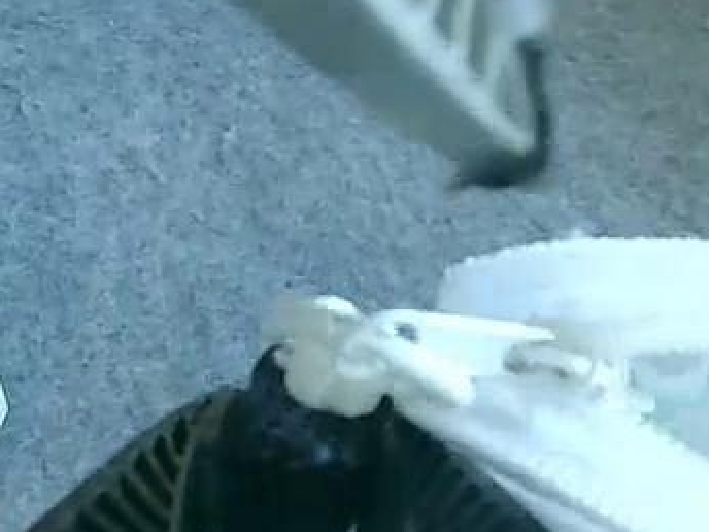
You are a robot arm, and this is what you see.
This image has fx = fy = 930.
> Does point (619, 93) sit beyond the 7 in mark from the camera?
yes
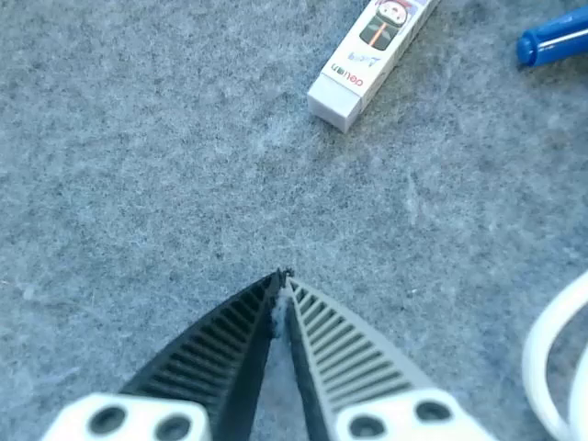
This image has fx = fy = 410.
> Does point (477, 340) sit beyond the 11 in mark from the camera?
no
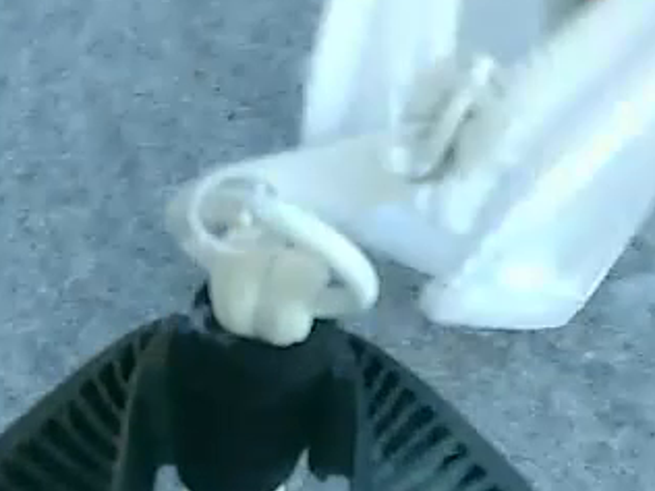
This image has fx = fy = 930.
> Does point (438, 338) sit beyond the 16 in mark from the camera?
no
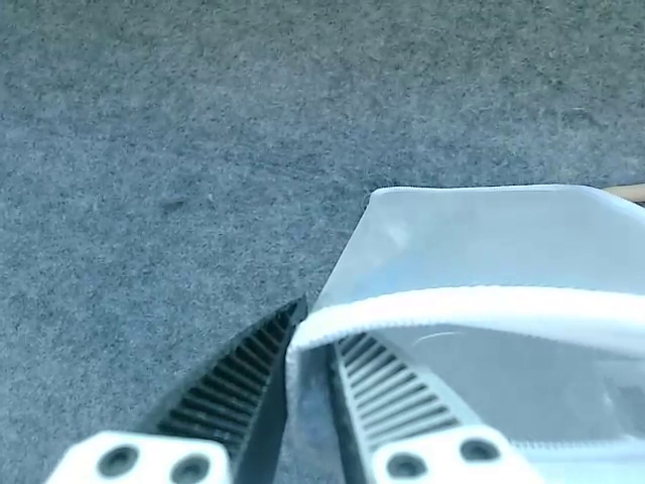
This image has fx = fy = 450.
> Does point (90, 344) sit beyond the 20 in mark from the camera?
no
